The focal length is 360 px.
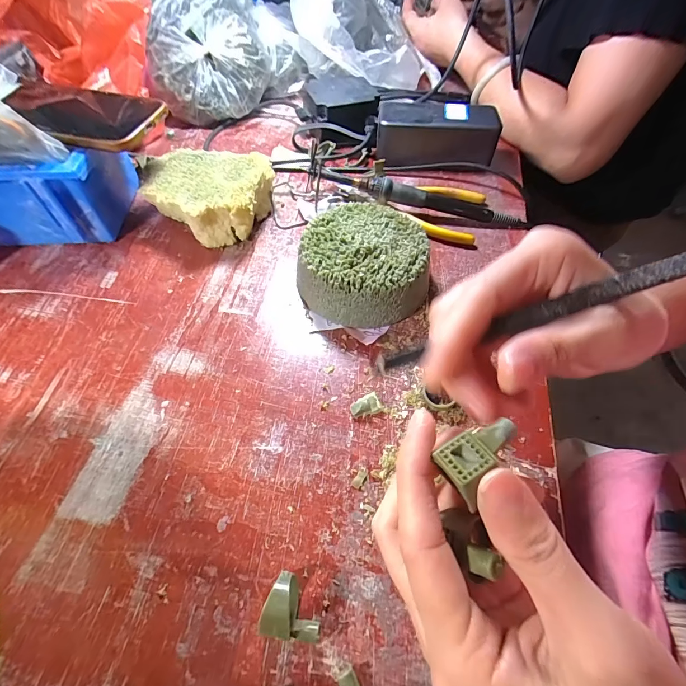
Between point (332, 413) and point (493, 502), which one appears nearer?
point (493, 502)

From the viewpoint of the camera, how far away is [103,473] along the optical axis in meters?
0.223

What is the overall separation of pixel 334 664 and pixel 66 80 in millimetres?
580

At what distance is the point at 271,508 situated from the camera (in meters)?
0.211

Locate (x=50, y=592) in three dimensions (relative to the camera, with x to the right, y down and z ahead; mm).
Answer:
(-153, 130, 188)

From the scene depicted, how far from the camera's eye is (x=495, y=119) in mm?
379

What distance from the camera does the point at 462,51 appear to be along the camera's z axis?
1.427ft

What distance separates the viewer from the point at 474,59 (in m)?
0.448

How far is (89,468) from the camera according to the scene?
0.224 metres

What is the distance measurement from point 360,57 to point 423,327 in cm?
36.9

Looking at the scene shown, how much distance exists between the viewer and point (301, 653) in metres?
0.174

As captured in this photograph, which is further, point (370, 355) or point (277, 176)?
point (277, 176)

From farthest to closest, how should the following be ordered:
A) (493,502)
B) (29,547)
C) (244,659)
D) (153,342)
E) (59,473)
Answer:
(153,342) → (59,473) → (29,547) → (244,659) → (493,502)

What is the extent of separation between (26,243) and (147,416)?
234 mm

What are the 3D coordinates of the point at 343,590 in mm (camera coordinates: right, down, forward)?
(0, 129, 188)

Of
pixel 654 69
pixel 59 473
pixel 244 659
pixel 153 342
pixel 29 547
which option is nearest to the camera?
pixel 244 659

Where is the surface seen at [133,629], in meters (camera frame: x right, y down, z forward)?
(-0.104, 0.143, 0.179)

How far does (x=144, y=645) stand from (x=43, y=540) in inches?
3.31

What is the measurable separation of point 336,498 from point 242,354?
126mm

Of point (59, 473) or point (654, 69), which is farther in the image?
point (654, 69)

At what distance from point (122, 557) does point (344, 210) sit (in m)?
0.280

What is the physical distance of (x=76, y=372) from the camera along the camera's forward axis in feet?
0.866

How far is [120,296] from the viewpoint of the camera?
0.307m
